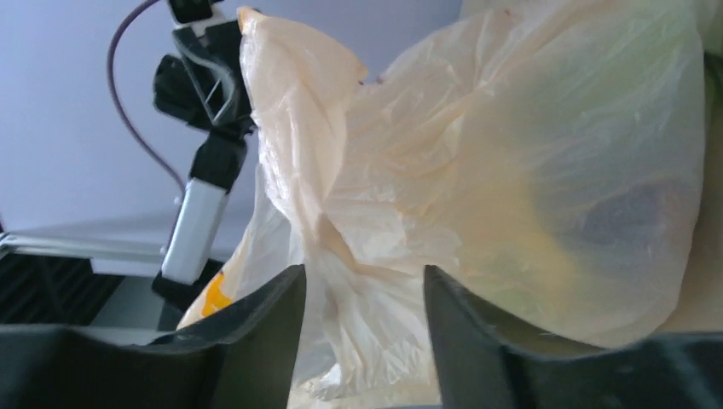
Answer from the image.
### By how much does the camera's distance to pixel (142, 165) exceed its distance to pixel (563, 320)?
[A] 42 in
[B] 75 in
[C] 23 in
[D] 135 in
C

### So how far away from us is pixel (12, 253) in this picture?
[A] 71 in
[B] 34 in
B

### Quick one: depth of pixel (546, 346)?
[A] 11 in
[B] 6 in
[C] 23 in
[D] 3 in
D

